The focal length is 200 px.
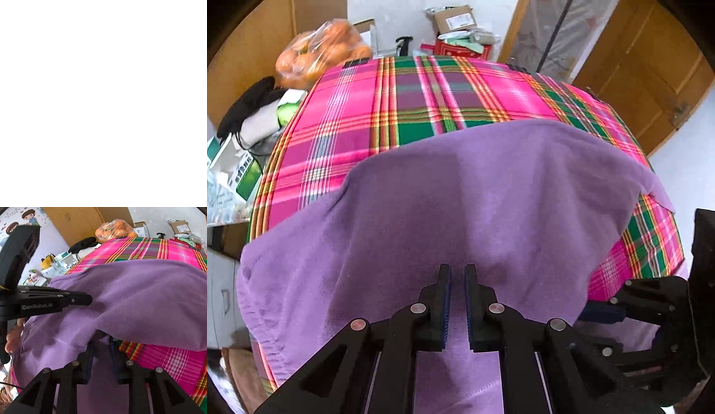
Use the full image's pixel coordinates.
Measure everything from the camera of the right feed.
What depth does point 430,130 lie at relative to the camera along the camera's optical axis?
0.19 metres

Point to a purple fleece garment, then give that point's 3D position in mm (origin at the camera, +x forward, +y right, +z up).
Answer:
(467, 203), at (147, 6, 11)

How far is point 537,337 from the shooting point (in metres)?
0.06

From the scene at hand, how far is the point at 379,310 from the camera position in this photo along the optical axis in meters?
0.10

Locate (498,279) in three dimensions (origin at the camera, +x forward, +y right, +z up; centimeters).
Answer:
(12.8, 2.7, -4.1)

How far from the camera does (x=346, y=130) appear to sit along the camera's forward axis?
175mm

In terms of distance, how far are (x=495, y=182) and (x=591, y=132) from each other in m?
0.27

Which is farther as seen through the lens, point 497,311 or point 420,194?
point 420,194

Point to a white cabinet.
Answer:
[219,287]

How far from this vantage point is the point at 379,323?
0.07m

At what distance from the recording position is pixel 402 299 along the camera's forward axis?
111mm

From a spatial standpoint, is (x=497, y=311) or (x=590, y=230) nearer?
(x=497, y=311)

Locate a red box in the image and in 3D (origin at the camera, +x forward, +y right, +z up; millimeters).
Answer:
[460,50], at (686, 5, 810)

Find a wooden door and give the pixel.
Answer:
(652, 64)

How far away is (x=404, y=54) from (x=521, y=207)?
121.4 centimetres

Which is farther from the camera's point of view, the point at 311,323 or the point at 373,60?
the point at 373,60

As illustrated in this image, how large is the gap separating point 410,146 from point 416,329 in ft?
0.47

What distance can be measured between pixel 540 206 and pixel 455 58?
0.34m

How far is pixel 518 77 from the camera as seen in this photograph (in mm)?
294

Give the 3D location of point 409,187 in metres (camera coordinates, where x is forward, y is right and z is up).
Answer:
(0.144, -0.038, 0.023)

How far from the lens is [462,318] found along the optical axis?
114 millimetres
